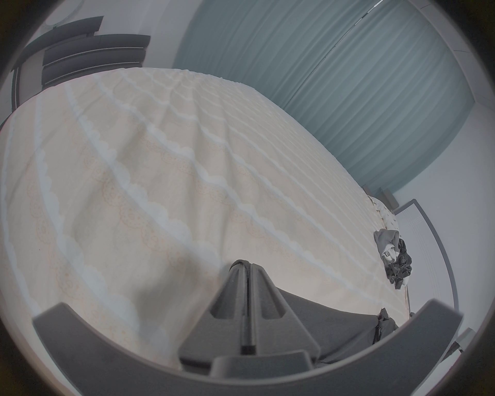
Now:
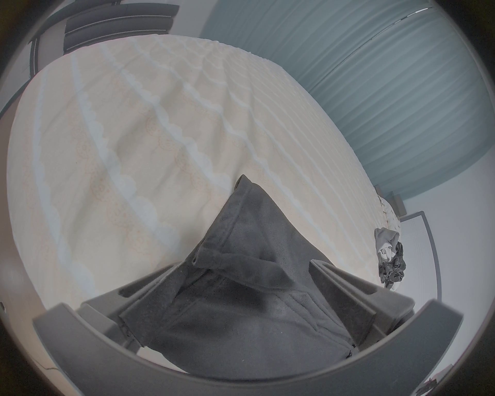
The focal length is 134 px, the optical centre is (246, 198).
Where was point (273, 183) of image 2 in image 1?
[265, 233]
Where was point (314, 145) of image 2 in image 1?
[300, 167]
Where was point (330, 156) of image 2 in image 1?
[317, 173]
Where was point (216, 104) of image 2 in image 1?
[187, 147]
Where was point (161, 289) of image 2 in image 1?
on the gripper
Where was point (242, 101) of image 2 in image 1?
[217, 136]
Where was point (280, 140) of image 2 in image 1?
[265, 173]
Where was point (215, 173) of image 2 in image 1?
[194, 244]
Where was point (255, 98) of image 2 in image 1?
[230, 128]
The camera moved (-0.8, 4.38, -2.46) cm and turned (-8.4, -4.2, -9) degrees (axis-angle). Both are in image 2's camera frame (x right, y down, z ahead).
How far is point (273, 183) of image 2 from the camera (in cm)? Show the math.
Same point in image 1: (265, 233)
Lens distortion: small
Without the rotation = (265, 233) rotated by (8.4, 4.2, 9) degrees = (270, 216)
Shift in y = 216 - 183 = 33 px
Pixels from centre = 216 - 198 = 18 px
Depth = (focal length * move down - pixels from centre * move ahead) / shift = (134 * 4.38 - 18 * (-2.46)) / 33 = (586.92 - (-44.28)) / 33 = 631.2 / 33 = 19.1 cm
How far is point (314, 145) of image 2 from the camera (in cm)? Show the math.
Same point in image 1: (300, 167)
Lens distortion: too large to triangulate
Depth ≈ 35.0 cm
